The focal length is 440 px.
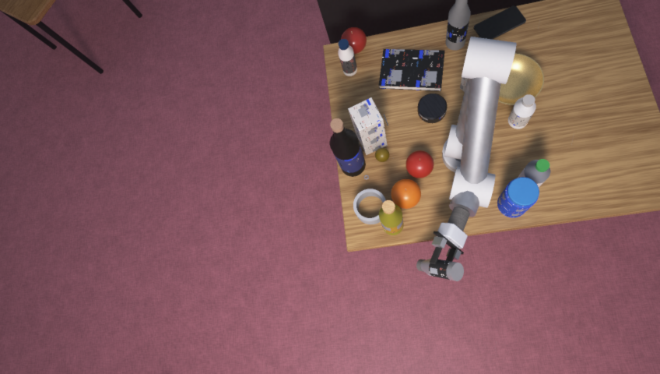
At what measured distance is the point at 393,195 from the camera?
1.218m

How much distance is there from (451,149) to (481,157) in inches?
4.90

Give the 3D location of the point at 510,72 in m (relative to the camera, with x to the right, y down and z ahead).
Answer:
(0.541, -0.341, 1.311)

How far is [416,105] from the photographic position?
1342 millimetres

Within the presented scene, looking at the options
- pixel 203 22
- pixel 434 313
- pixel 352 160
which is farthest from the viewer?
pixel 203 22

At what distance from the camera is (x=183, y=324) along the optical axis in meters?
1.920

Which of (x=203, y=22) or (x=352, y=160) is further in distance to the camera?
(x=203, y=22)

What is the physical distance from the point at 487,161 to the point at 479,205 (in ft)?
0.375

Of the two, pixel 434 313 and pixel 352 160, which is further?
pixel 434 313

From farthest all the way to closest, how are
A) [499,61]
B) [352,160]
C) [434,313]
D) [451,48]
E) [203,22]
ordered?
[203,22]
[434,313]
[451,48]
[352,160]
[499,61]

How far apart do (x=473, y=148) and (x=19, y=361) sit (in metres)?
2.201

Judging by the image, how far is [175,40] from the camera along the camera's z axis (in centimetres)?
235.6

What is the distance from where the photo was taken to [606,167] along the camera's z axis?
1.192 meters

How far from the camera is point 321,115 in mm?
2075

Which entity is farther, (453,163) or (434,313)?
(434,313)

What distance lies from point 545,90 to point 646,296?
94.1cm

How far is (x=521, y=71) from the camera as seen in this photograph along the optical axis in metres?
1.302

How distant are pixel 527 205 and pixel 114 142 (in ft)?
6.542

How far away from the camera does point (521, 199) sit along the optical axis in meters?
1.073

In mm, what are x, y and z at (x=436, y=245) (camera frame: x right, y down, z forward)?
(256, 142, 1058)

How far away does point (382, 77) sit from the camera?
4.491 feet

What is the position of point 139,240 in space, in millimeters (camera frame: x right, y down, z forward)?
(-898, 251, 2070)

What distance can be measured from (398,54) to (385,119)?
0.219 metres
